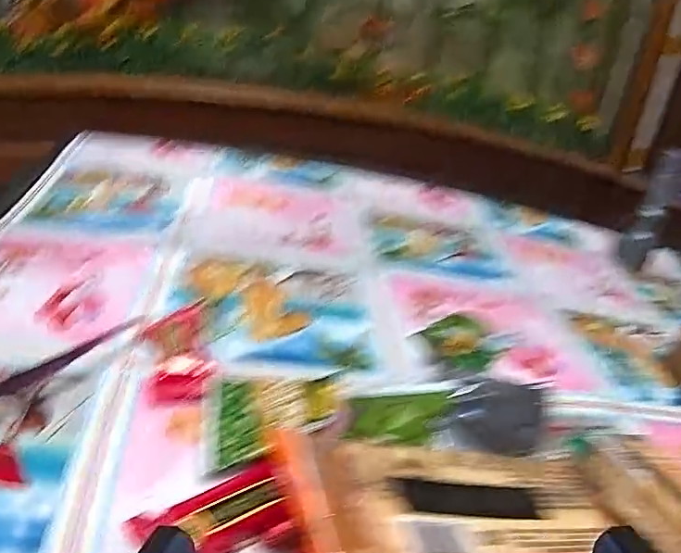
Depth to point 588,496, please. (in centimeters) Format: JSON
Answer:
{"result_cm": 19.3}
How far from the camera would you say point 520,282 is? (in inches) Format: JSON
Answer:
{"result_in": 19.0}
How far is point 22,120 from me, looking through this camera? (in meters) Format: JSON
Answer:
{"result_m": 1.122}
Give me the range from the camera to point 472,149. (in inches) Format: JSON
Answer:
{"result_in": 54.3}
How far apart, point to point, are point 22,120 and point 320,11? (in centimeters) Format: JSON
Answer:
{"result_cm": 72.1}
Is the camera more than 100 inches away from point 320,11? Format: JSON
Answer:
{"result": false}
